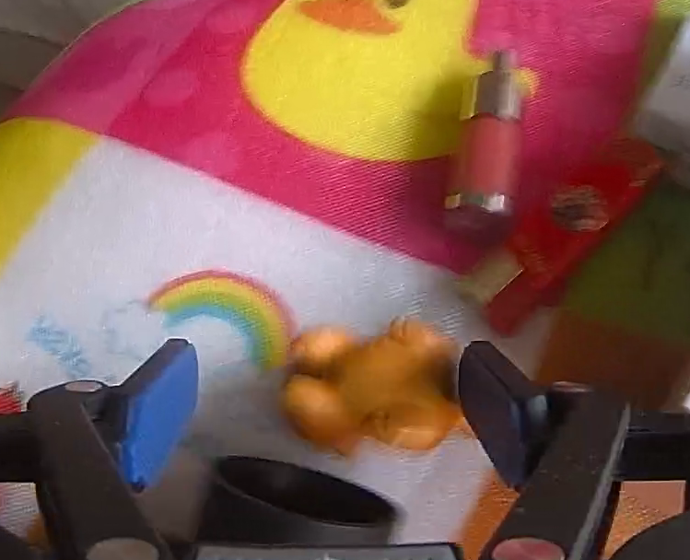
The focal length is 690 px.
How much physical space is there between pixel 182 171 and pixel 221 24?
0.087 meters

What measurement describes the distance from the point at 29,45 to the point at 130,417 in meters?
0.970

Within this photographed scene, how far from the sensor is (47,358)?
22.6 centimetres

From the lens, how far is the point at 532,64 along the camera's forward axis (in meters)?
0.254

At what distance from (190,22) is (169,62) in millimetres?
29

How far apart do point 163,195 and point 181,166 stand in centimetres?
1.4

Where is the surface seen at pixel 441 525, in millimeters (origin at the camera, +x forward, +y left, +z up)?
(180, -27, -68)

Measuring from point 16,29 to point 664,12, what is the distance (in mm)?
844

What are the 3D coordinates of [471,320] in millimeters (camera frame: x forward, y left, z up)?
(208, -38, -13)

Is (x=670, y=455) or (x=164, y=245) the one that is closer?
(x=670, y=455)

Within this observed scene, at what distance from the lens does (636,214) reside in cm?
21.2

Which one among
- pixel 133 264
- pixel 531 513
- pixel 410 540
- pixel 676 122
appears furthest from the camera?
pixel 133 264

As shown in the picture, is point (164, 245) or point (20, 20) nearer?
point (164, 245)

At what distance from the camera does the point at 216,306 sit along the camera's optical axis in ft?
0.738

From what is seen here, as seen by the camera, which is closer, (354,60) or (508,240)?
(508,240)

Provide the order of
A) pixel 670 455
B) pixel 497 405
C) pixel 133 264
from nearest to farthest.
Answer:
pixel 670 455 → pixel 497 405 → pixel 133 264

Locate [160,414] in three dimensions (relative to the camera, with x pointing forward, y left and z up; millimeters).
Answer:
(120, 33, -25)

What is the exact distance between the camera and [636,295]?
19.9cm

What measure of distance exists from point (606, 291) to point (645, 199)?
3.8 centimetres

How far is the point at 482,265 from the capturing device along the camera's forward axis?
0.708 feet

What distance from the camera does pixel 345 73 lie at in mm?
267

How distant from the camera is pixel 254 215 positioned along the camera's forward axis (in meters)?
0.240

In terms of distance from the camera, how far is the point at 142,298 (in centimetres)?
23.1
